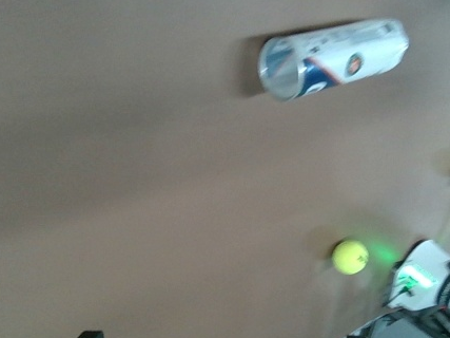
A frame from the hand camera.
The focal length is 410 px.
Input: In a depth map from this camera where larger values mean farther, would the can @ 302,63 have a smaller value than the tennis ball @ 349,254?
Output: Yes.
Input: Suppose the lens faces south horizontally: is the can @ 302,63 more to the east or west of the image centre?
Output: West.
